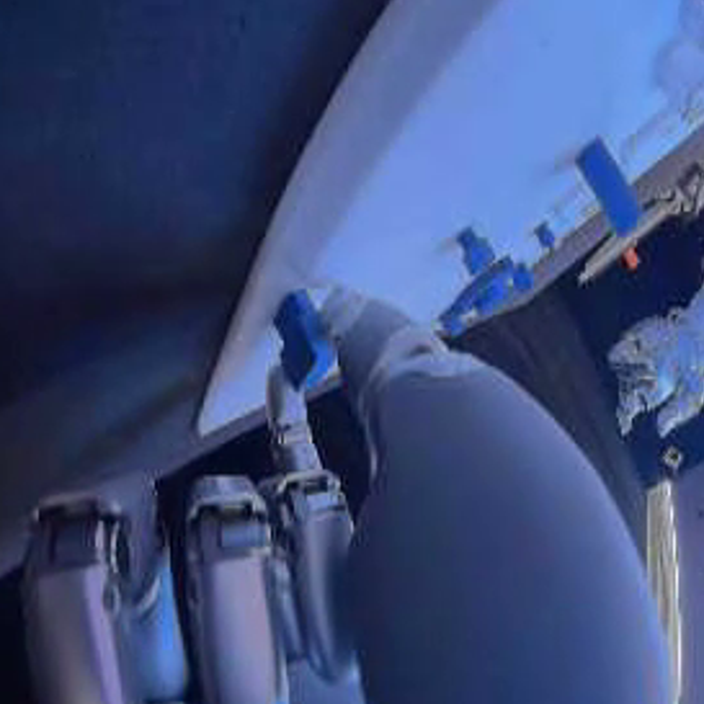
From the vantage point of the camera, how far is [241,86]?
0.063 m

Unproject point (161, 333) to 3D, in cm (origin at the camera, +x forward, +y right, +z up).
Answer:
(10.6, -6.3, 0.7)

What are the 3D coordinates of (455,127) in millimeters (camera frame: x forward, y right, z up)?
(77, 24, 45)

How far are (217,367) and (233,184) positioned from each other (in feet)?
0.236

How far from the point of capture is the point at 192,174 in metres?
0.072

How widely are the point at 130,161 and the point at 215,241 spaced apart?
3.4 centimetres

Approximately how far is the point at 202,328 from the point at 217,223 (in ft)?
0.133

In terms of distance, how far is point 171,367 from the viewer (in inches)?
4.86

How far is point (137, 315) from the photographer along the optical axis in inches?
3.67

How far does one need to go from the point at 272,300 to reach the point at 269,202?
3.3 cm

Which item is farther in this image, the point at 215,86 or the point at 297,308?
the point at 297,308

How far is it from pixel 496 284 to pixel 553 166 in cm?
14.9

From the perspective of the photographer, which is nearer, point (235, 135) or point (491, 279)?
point (235, 135)

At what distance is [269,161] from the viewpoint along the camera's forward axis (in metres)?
0.083

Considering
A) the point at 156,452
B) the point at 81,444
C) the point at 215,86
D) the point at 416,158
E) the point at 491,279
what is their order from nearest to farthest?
the point at 215,86, the point at 416,158, the point at 81,444, the point at 156,452, the point at 491,279

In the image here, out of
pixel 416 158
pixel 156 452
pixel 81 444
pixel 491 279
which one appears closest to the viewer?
pixel 416 158

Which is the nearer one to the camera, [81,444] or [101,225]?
[101,225]

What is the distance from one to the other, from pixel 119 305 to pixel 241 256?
1.47 inches

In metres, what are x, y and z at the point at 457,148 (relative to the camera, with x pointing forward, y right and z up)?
(0.085, 0.027, 0.044)

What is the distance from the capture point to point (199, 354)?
0.129 metres

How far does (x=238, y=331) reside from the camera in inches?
4.81

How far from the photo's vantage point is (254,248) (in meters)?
0.105

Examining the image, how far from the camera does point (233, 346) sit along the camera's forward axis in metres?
0.128
